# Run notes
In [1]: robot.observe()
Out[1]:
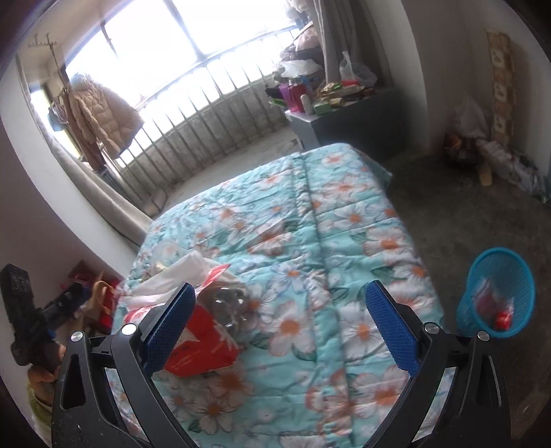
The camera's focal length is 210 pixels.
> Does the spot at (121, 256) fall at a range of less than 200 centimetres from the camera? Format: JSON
{"result": true}
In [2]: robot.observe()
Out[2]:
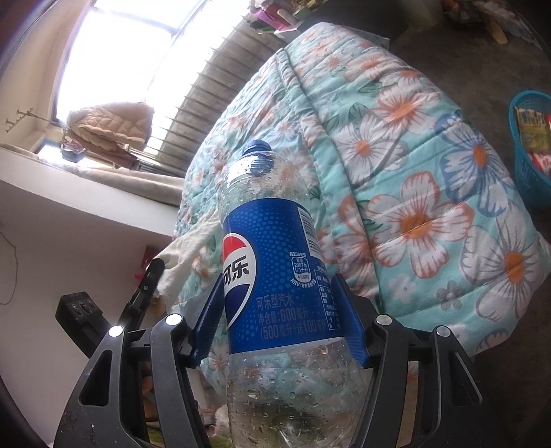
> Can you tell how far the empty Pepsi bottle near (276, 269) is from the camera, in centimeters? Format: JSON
{"result_cm": 9.6}
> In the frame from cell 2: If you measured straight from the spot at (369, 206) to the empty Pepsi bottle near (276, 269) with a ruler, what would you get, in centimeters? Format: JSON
{"result_cm": 9.0}
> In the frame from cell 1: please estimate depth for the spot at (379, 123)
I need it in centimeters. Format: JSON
{"result_cm": 92.2}
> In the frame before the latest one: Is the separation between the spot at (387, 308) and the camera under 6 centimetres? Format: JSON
{"result": false}
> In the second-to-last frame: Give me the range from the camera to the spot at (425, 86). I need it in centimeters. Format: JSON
{"result_cm": 71.0}
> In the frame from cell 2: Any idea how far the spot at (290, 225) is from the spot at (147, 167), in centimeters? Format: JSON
{"result_cm": 205.1}
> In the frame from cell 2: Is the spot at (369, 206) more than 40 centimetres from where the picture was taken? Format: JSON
{"result": false}
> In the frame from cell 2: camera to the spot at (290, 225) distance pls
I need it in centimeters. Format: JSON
{"result_cm": 11.1}
